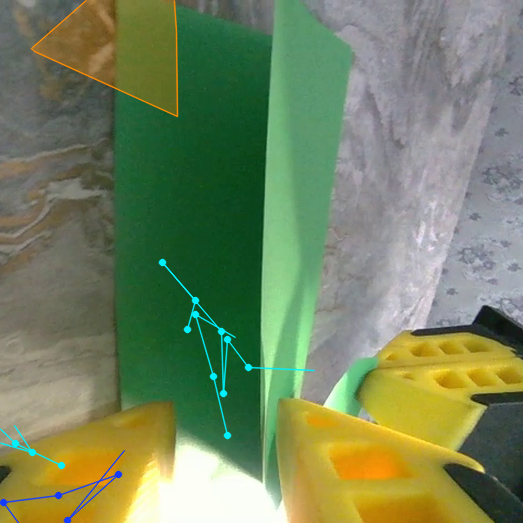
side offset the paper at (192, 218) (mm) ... 6 to the left
